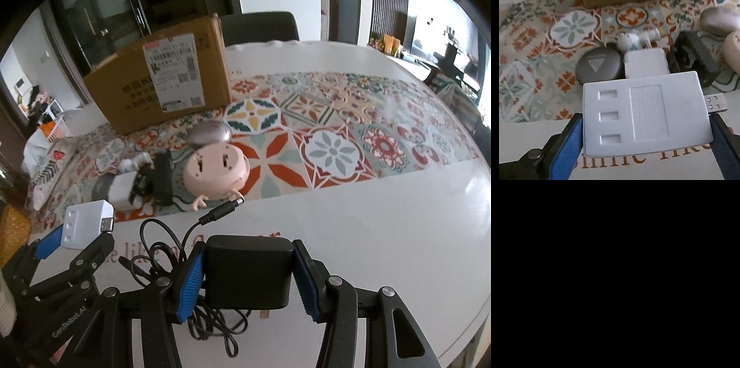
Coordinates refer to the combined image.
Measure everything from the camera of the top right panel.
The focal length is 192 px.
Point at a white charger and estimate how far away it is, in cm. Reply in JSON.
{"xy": [647, 62], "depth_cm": 19.3}
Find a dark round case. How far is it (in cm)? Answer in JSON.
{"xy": [598, 65], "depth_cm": 19.6}
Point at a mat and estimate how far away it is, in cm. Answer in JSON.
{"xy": [524, 73], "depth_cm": 23.0}
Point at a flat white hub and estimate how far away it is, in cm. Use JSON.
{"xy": [645, 112], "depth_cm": 10.9}
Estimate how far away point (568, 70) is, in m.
0.229
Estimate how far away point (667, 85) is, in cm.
11.6
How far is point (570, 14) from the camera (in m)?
0.298
